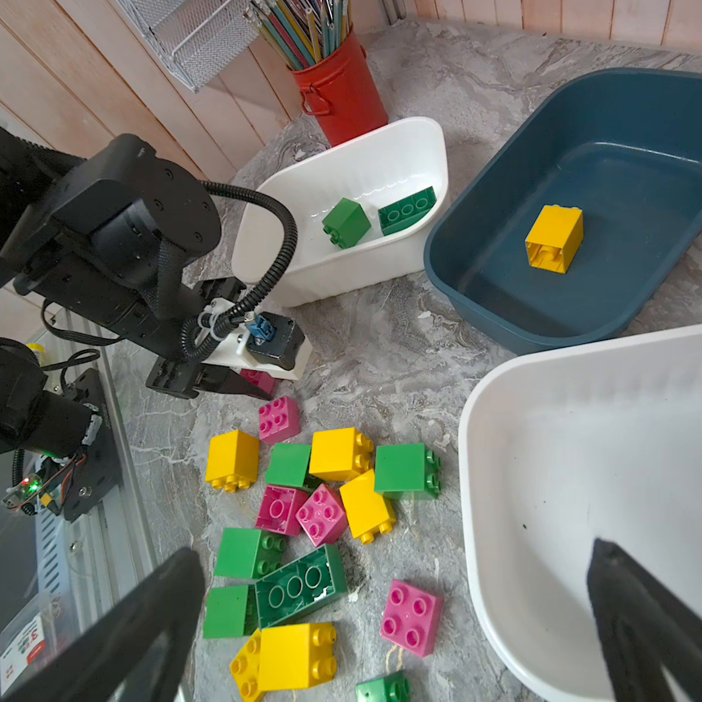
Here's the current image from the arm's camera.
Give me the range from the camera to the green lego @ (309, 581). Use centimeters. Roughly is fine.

28cm

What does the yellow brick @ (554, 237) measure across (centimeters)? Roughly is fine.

4cm

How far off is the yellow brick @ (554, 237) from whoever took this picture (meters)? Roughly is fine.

0.32m

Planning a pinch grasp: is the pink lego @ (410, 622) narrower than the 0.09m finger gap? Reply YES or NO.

YES

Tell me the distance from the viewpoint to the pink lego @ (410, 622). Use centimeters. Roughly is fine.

25cm

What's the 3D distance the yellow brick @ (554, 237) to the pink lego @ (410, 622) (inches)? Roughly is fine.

11in

